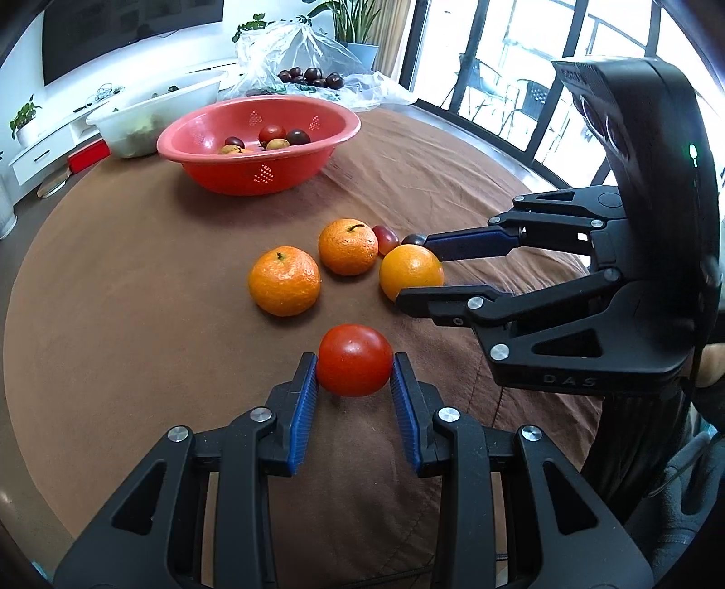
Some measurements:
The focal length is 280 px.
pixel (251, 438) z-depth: 65mm.
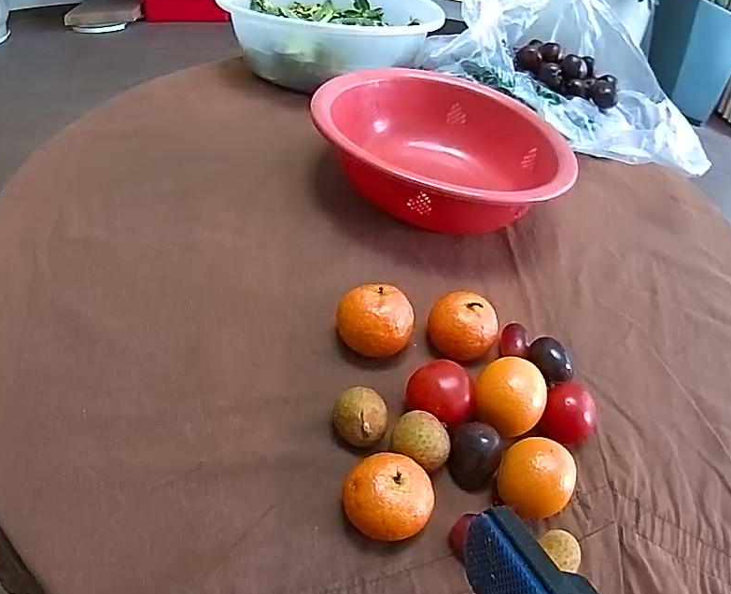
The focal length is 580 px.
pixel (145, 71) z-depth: 1664mm.
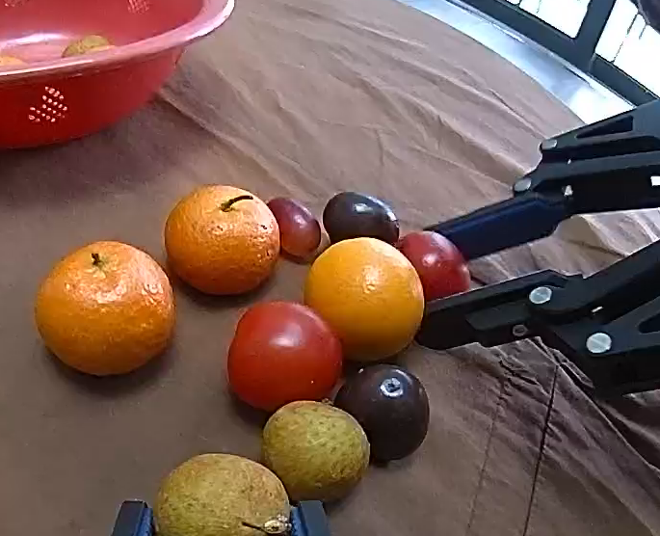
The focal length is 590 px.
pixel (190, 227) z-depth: 189mm.
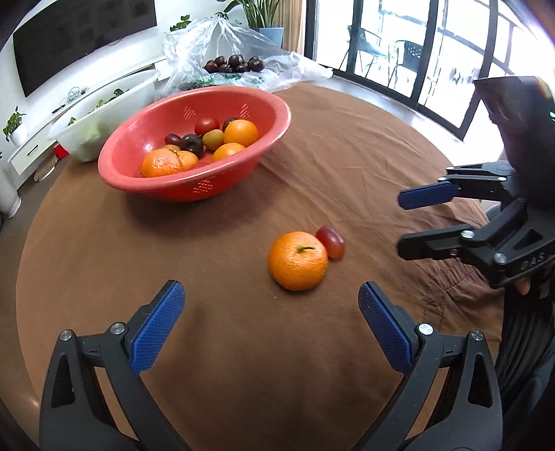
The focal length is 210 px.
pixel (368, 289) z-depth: 99mm.
